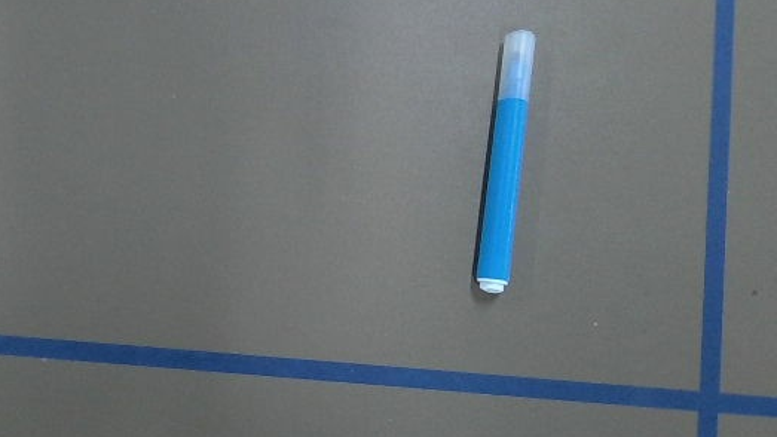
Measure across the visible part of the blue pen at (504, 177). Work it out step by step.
Actual size ≈ 13.5 cm
Edges: (491, 293), (522, 30)
Apparent size = √((522 - 491)² + (293 - 30)²) = 265 px
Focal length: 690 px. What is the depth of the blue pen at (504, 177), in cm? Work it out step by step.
Depth = focal length · actual size / apparent size = 690 · 13.5 / 265 = 35.2 cm
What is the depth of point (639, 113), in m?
0.36
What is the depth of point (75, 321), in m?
0.35
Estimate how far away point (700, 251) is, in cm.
35.0
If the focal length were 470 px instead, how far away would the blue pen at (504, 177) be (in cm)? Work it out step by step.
Depth = focal length · actual size / apparent size = 470 · 13.5 / 265 = 23.9 cm
